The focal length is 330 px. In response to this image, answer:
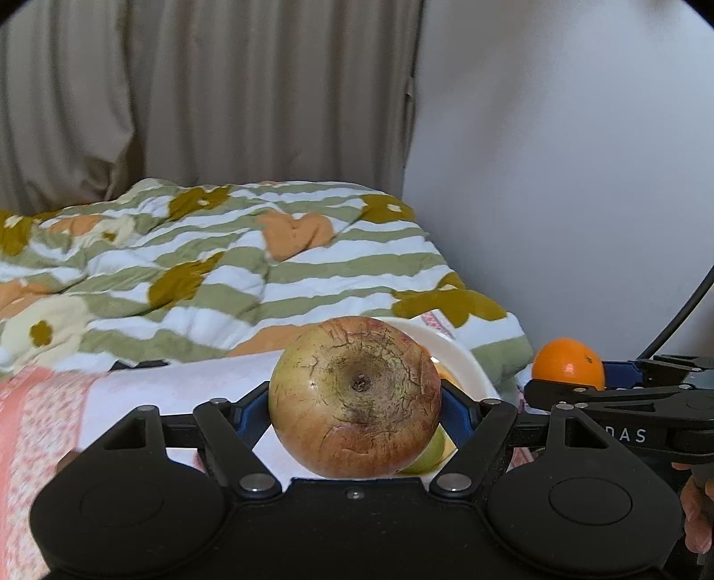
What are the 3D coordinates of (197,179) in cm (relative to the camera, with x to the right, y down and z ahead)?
(-67.2, -56.1, 122.3)

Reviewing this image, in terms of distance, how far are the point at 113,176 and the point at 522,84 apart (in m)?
1.396

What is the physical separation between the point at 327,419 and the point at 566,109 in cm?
83.3

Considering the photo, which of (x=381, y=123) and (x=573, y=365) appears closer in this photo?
(x=573, y=365)

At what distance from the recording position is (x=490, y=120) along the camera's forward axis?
2.612ft

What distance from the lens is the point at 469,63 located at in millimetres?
791

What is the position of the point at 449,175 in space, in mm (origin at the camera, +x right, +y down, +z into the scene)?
(317, -465, 1044)

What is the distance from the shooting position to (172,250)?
799 millimetres

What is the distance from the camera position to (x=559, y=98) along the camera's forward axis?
0.557 metres

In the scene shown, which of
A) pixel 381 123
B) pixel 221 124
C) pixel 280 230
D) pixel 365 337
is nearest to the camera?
pixel 365 337

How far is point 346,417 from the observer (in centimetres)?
11.0

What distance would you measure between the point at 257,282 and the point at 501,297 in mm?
677

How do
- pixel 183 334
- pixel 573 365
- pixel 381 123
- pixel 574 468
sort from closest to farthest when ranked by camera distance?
pixel 574 468
pixel 573 365
pixel 183 334
pixel 381 123

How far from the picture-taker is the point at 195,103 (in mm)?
987

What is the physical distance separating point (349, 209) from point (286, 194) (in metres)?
0.258

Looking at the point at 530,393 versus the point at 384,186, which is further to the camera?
the point at 384,186

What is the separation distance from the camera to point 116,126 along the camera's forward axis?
2.664 feet

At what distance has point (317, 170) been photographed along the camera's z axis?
4.477ft

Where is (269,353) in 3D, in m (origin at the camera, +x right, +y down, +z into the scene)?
(-0.109, 0.053, 0.406)

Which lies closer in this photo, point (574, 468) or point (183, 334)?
point (574, 468)

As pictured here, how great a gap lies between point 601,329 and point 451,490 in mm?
754

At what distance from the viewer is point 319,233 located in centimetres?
90.8

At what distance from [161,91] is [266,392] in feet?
4.290
